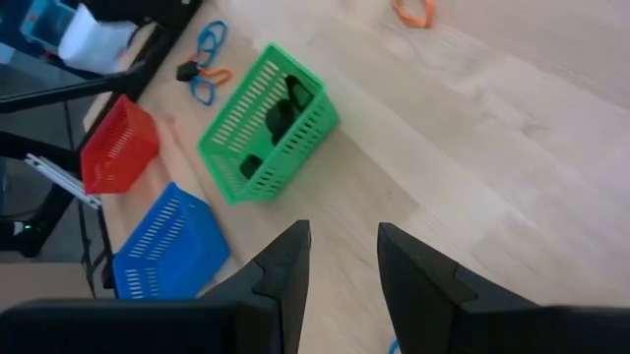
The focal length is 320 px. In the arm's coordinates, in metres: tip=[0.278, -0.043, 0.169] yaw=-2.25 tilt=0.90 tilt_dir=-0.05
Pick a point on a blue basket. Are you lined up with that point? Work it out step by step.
Blue basket: pixel (173, 254)
Where the gripper would land if it went straight down: (464, 262)
Error right in the picture ≈ -0.369 m
Error up in the picture ≈ 0.023 m
Picture right, in the arm's axes = (cos(yaw), sin(yaw)) = (cos(-2.25), sin(-2.25)) = (-0.628, -0.778)
Picture up, in the arm's axes = (-sin(yaw), cos(yaw)) = (0.778, -0.628)
Move = error right × picture right + error up × picture up = -0.369 × (-0.628, -0.778) + 0.023 × (0.778, -0.628) = (0.250, 0.273) m
Target = tip + move = (0.278, -0.043) + (0.250, 0.273) = (0.528, 0.230) m
Length of the move = √(0.250² + 0.273²) = 0.370 m
Lined up (within 0.02 m)? 0.370 ≥ 0.02, so no
